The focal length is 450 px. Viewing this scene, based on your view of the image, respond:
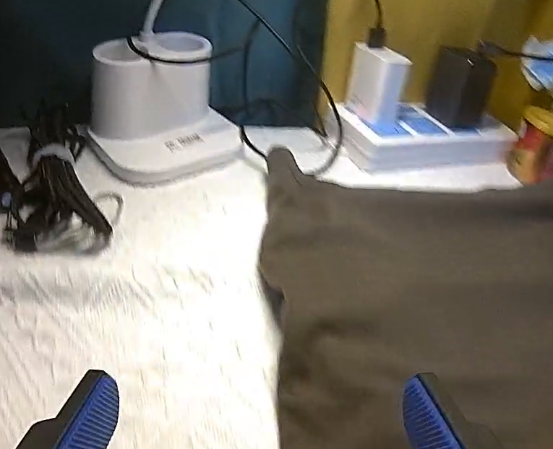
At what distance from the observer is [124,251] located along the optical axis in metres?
0.229

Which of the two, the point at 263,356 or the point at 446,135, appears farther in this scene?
the point at 446,135

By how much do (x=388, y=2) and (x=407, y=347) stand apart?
0.886 ft

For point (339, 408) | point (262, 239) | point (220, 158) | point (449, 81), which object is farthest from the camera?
point (449, 81)

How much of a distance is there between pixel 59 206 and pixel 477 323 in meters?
0.239

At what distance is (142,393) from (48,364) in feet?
0.147

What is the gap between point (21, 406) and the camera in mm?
150

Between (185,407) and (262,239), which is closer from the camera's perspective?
(185,407)

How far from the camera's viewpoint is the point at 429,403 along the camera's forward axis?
0.090 meters

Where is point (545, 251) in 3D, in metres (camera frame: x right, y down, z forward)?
(0.189, 0.015, 0.271)

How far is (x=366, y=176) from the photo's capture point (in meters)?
0.330

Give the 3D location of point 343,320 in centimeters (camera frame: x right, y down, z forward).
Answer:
(3.0, 4.2, 19.0)

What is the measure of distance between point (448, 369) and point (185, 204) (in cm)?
17.9

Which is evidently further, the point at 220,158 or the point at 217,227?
the point at 220,158

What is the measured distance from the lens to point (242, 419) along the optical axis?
0.165m

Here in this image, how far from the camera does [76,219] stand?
0.237 metres

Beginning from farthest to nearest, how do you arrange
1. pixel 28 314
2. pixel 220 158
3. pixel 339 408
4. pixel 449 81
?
1. pixel 449 81
2. pixel 220 158
3. pixel 28 314
4. pixel 339 408

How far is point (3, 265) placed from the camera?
0.636 ft

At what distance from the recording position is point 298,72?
36.0cm

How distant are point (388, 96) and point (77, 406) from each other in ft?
1.019

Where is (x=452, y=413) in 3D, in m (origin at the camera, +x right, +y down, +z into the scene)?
(0.039, 0.040, 0.084)

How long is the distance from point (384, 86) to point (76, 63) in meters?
0.233

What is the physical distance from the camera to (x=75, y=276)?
7.92 inches
